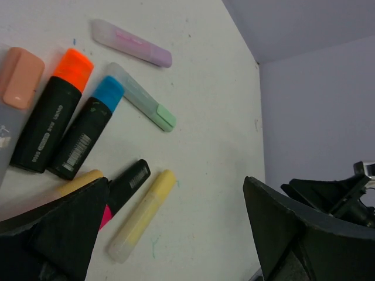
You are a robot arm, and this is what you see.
the black barrel seen at [41, 137] distance from fingertips:
10cm
